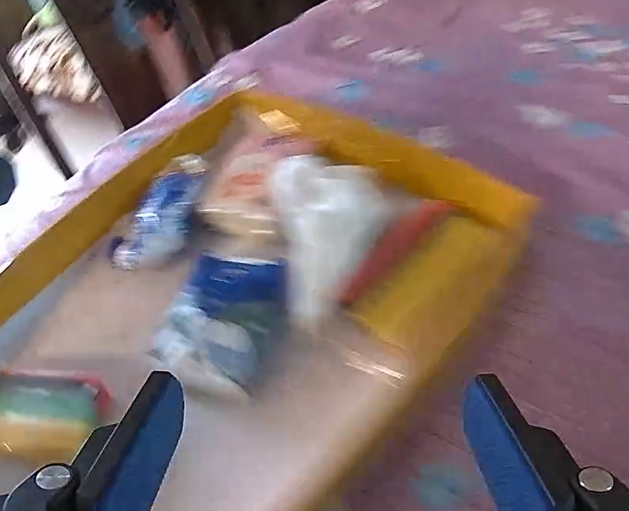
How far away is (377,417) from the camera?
17.3 cm

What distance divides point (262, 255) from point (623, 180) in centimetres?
23.6

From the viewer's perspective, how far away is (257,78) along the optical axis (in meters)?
0.423

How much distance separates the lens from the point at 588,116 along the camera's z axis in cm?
31.7

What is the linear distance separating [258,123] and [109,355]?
190 mm

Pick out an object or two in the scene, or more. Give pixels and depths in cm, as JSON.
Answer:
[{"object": "yellow-rimmed cardboard box", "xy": [409, 155], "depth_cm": 27.0}]

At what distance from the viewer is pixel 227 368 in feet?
0.704

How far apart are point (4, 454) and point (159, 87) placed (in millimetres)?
773

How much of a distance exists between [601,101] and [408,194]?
7.89 inches

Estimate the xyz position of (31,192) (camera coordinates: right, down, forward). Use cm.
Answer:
(-123.0, -27.1, 185.5)

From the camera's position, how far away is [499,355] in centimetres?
22.0

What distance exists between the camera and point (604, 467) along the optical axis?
0.565ft

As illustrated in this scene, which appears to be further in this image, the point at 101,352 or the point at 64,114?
the point at 64,114

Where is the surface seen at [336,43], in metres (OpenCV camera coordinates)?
(0.022, -0.211, 0.454)

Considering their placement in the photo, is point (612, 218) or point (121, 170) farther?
point (121, 170)

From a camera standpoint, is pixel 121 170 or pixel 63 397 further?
pixel 121 170

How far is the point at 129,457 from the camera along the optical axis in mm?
85

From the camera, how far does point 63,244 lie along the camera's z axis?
29.4cm
